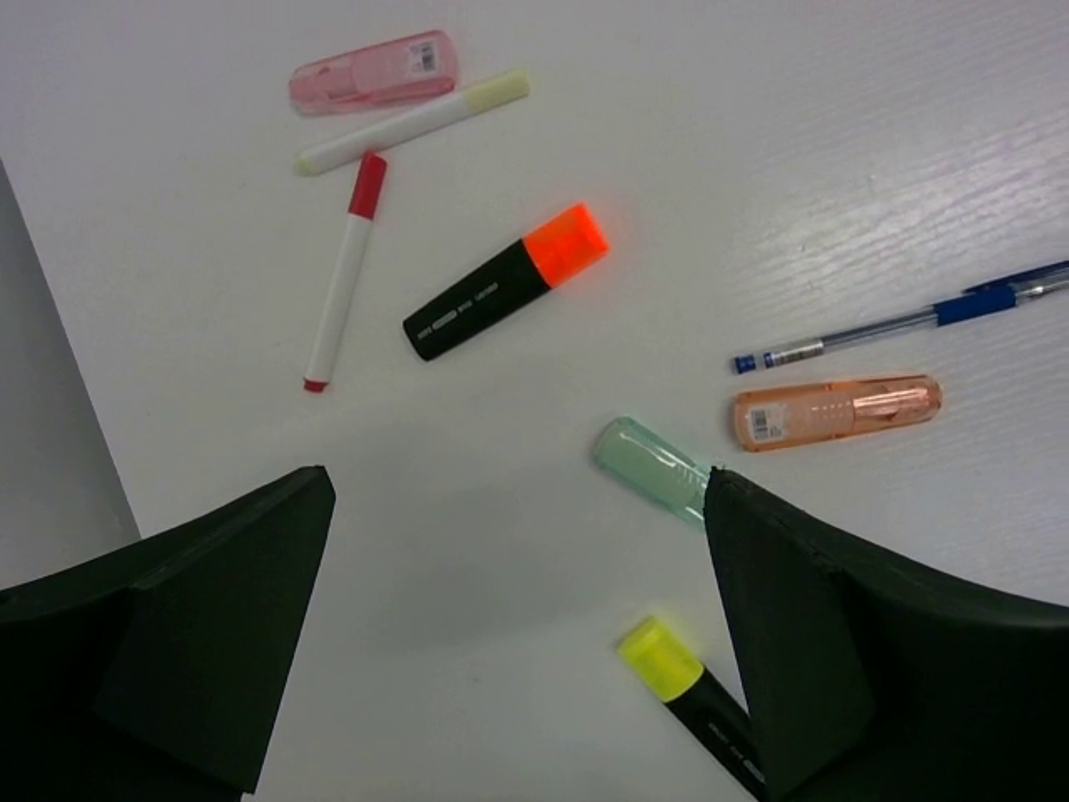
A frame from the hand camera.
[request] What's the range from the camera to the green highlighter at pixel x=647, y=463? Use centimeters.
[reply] It's roughly 30.1 cm from the lens.
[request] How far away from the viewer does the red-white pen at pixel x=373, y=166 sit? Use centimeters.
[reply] Roughly 31.5 cm from the viewpoint.
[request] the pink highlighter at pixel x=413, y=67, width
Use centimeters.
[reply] Just about 2.7 cm.
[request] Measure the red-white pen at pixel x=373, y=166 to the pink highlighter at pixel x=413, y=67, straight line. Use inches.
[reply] Just about 1.9 in.
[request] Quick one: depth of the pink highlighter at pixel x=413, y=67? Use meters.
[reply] About 0.301 m from the camera.
